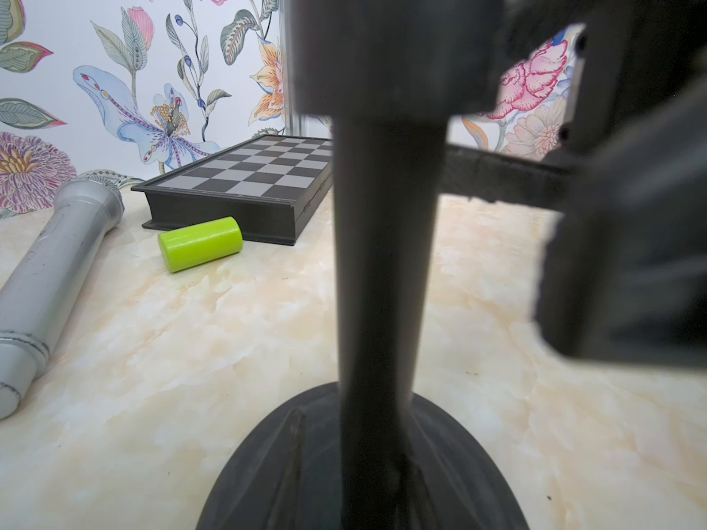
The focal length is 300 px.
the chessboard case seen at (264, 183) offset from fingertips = 9.0 cm left; 1.3 cm up; 25.0 cm forward
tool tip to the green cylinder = 19.0 cm
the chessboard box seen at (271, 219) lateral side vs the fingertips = left
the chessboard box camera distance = 27.4 cm
